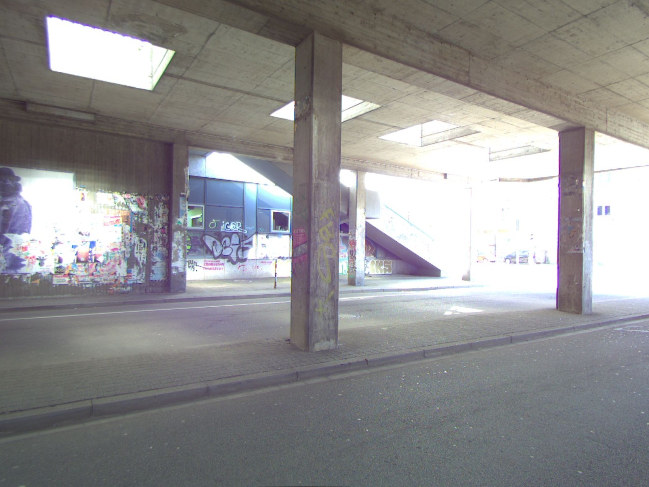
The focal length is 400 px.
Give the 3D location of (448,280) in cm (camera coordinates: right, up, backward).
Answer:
(551, -159, -1810)

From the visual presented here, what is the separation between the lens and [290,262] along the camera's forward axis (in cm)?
553

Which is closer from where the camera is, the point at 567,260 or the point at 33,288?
the point at 567,260

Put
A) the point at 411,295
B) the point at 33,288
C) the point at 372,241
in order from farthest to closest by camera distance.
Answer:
1. the point at 372,241
2. the point at 411,295
3. the point at 33,288

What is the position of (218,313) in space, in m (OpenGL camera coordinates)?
(-2.30, -1.46, -8.57)

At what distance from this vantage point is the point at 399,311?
9.13m

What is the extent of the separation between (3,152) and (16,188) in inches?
35.0

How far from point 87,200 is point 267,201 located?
7967mm

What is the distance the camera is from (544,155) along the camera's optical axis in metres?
15.3

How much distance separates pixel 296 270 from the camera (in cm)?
534

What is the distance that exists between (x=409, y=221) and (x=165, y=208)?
1225cm

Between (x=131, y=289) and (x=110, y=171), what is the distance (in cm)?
331

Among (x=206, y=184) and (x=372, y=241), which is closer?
(x=206, y=184)

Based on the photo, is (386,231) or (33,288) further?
(386,231)

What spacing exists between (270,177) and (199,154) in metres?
3.05

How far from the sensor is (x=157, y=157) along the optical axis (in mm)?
11994

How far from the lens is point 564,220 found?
9378 millimetres

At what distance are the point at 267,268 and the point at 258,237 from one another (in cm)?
141

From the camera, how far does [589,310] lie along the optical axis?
920cm

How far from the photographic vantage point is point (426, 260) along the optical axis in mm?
21032

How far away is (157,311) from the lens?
8746mm

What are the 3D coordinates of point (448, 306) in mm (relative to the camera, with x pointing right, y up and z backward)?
(3086, -1512, -10144)

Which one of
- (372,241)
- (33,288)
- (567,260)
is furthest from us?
(372,241)
